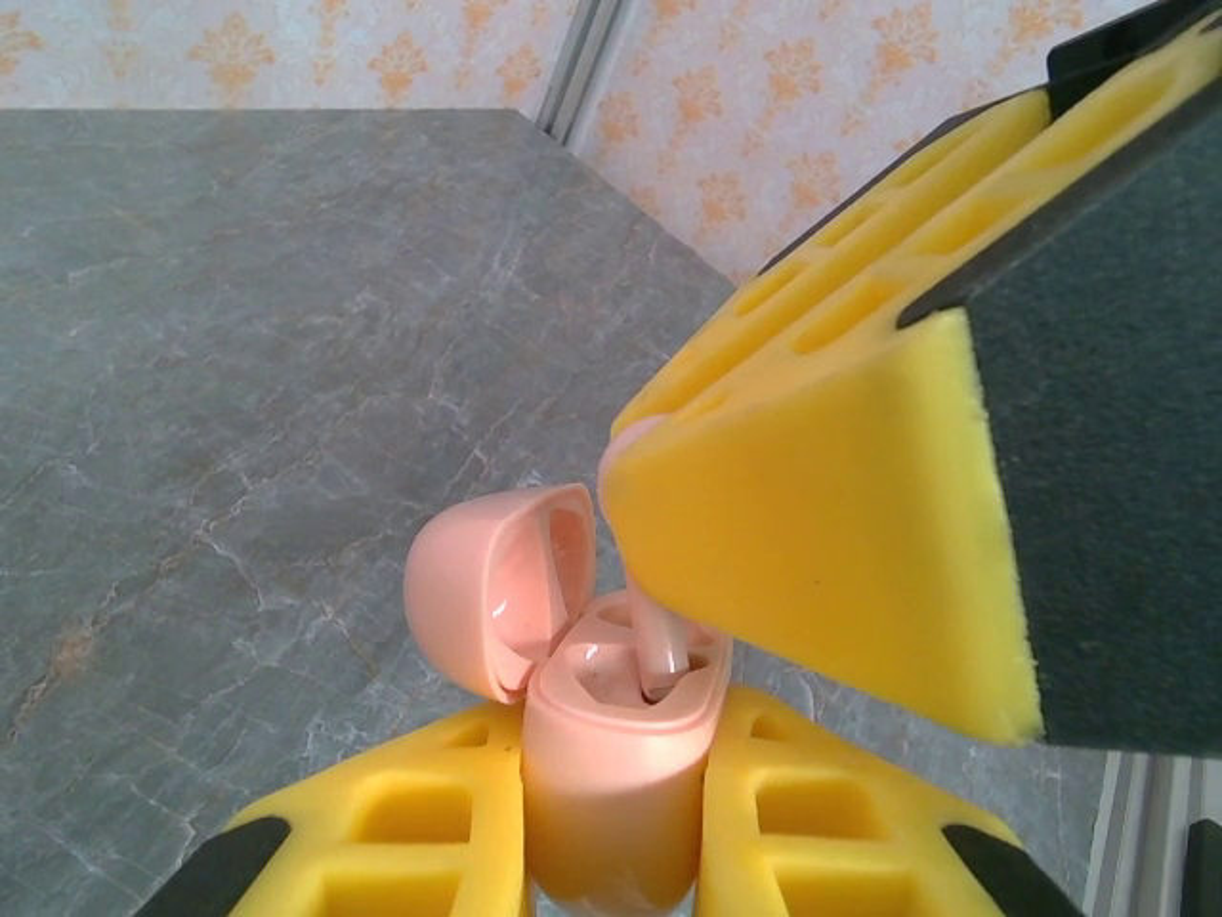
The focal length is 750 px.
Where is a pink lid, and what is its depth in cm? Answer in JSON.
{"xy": [499, 574], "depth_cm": 8.0}
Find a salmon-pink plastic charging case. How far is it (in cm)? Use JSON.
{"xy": [506, 616], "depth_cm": 8.2}
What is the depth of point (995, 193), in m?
0.063
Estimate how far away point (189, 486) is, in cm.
31.6
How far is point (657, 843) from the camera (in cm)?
7.2
